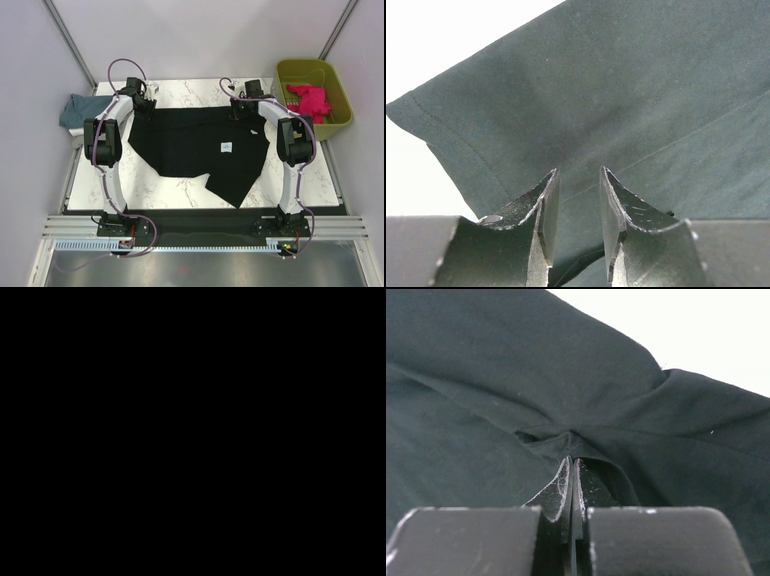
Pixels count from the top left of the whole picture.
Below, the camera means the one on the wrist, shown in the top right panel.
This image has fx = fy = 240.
how far left-right is the black cloth @ x=626, y=90 relative to the hand right: 1.4 inches
Tool tip moves 0.95 inches along its heading. Still short of the black cloth @ x=626, y=90 afterwards? yep
